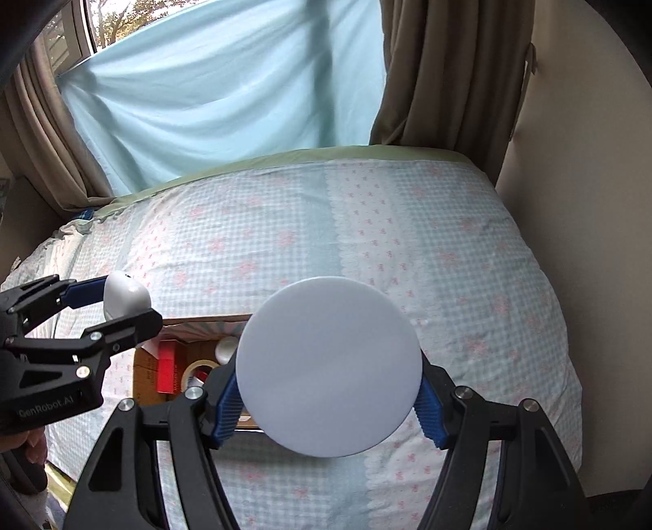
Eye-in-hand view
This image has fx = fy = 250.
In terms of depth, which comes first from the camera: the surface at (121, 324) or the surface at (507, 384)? The surface at (121, 324).
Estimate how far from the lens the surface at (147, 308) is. Around 5.0 inches.
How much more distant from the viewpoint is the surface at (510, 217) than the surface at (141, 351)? Around 8.5 inches.
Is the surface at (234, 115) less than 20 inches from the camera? No.
